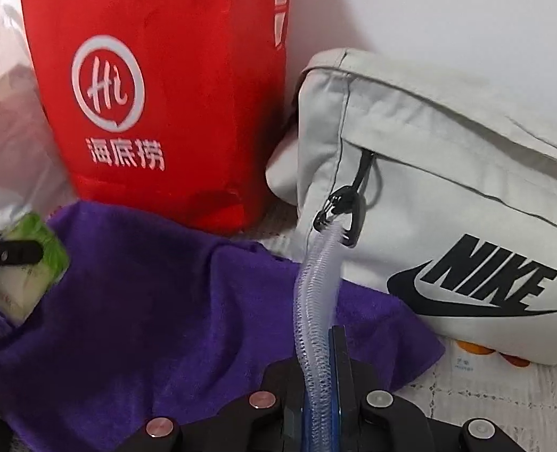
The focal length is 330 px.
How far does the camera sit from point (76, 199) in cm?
36.0

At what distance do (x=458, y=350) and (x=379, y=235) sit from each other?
0.406 feet

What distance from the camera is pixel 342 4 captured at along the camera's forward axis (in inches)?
9.70

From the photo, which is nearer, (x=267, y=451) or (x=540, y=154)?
(x=267, y=451)

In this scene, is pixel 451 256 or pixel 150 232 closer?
pixel 451 256

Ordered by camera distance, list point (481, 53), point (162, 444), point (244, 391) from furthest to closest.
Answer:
point (481, 53) > point (244, 391) > point (162, 444)

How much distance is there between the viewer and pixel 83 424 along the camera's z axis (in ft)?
0.570

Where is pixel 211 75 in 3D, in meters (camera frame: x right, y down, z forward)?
(-0.048, -0.102, 0.202)

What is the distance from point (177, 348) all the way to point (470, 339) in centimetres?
22.3

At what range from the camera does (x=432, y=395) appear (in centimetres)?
19.6

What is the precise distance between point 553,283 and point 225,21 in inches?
10.92

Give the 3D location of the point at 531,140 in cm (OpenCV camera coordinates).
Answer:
(15.7, -5.9, 15.7)

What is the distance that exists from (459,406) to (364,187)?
0.176 meters

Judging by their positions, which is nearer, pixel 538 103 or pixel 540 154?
pixel 540 154

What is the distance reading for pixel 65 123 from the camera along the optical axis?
26.4cm

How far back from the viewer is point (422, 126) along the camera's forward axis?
0.587 feet

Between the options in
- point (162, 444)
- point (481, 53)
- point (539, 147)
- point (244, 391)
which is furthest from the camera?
point (481, 53)

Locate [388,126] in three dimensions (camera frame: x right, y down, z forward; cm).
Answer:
(6.6, -6.2, 18.7)

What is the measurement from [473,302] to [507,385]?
0.303 ft

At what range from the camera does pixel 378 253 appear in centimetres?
20.9

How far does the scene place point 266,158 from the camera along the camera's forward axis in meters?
0.287

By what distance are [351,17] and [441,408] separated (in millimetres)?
336

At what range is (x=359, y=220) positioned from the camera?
0.692ft
